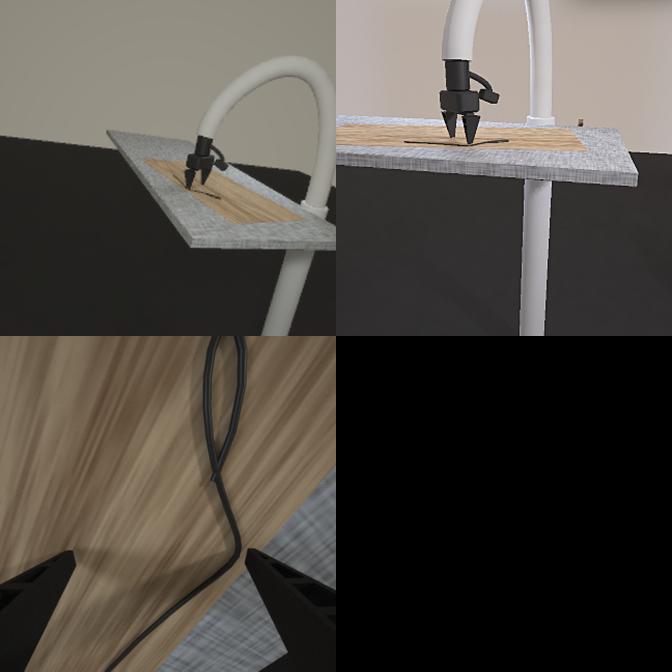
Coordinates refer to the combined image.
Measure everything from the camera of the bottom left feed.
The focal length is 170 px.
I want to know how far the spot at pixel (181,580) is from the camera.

0.118 meters

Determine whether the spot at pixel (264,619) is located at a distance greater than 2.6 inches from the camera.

yes

